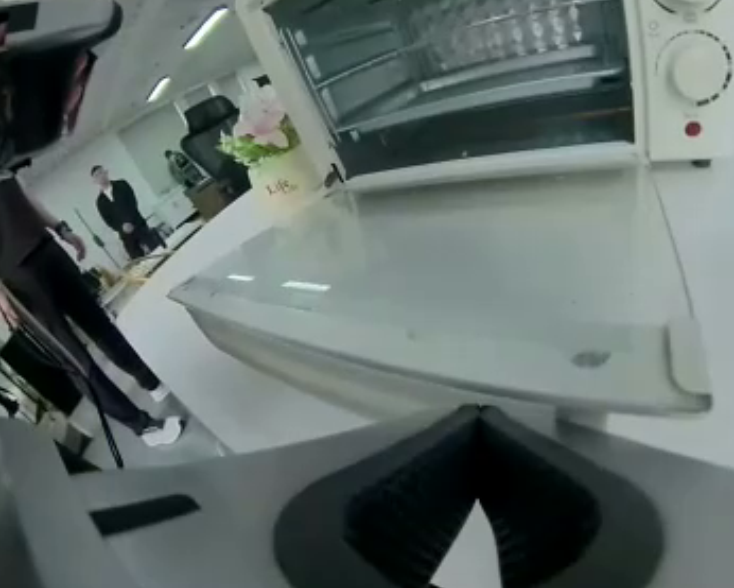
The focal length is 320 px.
1. How far is the spot at pixel (232,85) from the spot at pixel (300,109)? Give it in cm.
909.5 centimetres
2. How far is the spot at pixel (234,26) from the spot at pixel (219,179)? Give it in cm.
432.0 centimetres
3. How far is the spot at pixel (272,71) from the spot at pixel (285,30)? Give it in cm.
4.4 centimetres
4. Work out how far the spot at pixel (234,26) is from the camera's viewpoint. Give it in cm.
425.7 centimetres
5. depth of the spot at pixel (272,71)
Give it in cm.
30.8 centimetres
6. Please tell me the depth of the spot at pixel (300,109) as seen from the camera. Give it in cm.
33.3 centimetres
